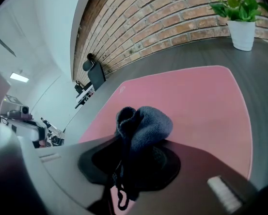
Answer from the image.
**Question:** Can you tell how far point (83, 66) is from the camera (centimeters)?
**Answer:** about 85.7 cm

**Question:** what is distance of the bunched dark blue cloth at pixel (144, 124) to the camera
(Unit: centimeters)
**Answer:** about 8.5 cm

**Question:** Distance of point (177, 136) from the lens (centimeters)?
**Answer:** about 10.2 cm

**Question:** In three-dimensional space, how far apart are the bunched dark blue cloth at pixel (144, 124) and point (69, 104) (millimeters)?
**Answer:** about 4489 mm

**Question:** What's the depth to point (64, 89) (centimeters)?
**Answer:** about 273.0 cm

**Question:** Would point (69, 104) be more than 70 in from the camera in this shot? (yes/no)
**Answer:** yes

